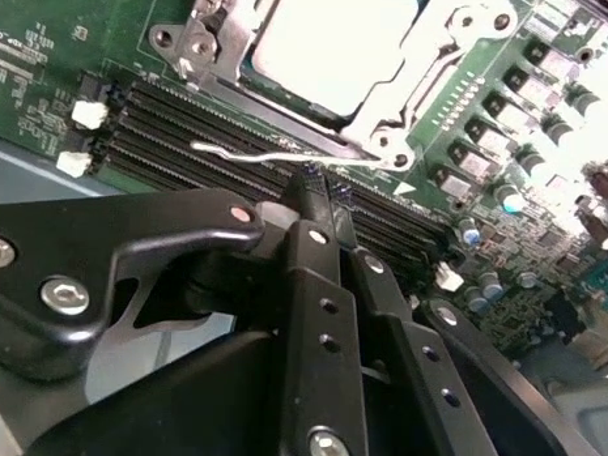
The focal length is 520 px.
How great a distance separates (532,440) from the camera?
93 mm

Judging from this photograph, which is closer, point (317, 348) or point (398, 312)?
point (317, 348)

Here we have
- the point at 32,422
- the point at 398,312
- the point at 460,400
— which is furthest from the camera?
the point at 398,312

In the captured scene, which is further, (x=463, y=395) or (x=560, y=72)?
(x=560, y=72)

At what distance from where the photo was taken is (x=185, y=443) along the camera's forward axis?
0.205ft

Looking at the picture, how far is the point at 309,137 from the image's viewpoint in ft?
0.622

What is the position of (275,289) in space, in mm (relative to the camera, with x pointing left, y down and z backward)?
(6, 12, -103)

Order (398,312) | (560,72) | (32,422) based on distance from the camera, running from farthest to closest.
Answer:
(560,72) > (398,312) > (32,422)

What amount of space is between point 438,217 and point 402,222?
1.6 centimetres

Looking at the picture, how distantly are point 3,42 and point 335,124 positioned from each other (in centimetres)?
11.6

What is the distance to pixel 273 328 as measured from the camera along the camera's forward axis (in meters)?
0.091

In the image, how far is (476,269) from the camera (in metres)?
0.226

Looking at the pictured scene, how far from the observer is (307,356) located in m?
0.077

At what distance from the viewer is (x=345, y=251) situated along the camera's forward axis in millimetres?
126

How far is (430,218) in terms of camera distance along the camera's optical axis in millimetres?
212

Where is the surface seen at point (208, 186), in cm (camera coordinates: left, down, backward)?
(3.7, -1.6, -19.9)

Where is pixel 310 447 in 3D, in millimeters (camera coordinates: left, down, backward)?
(-1, 27, -62)

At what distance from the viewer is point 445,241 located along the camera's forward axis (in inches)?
8.31

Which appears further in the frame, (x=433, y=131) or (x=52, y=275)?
(x=433, y=131)

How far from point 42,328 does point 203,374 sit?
0.023 m

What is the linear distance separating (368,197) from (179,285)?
10.9 centimetres

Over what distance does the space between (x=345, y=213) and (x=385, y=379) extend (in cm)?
6.3

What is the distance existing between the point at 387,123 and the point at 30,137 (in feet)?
0.431
